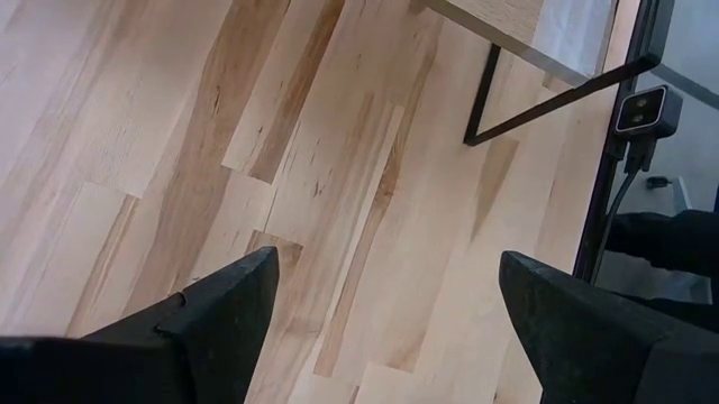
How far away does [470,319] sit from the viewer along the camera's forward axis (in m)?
0.342

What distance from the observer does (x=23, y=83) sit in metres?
0.264

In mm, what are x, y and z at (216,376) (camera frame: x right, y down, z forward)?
(-28, 33, 69)

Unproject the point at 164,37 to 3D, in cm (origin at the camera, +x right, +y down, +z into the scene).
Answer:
(-15.9, -13.5, 29.0)

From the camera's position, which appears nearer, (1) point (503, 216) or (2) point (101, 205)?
(2) point (101, 205)

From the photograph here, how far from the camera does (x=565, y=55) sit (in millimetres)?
209

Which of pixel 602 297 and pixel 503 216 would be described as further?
pixel 503 216

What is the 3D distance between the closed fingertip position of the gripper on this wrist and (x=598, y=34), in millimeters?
208

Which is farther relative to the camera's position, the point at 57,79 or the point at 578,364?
the point at 57,79

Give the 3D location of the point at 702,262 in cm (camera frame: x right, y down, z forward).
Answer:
(92.2, 15.5, 97.4)

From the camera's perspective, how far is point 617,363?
67 mm

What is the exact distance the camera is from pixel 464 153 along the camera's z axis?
1.157 ft

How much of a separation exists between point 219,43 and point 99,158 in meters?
0.131

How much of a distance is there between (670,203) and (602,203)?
156.6cm

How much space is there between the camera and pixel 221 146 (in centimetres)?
29.6

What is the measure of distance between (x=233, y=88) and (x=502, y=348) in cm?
34.1

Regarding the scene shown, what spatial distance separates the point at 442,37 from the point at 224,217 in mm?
264

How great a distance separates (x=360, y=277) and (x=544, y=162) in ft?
0.744

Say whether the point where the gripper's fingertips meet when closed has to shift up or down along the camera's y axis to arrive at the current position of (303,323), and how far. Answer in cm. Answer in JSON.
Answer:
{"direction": "down", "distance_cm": 8.0}

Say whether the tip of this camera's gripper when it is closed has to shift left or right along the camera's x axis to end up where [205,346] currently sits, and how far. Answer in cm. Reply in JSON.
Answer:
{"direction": "left", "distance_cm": 3.8}

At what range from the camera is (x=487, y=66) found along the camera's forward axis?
36.5 cm

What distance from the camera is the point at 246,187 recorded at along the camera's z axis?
0.299 metres

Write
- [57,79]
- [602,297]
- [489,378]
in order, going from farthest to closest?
[489,378], [57,79], [602,297]

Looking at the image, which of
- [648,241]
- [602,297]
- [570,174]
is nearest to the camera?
[602,297]

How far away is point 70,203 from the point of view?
26.7 centimetres

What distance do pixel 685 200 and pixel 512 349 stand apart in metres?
1.704

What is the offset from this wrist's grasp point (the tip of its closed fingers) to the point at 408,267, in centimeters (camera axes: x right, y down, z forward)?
(3.2, 3.8, 22.1)
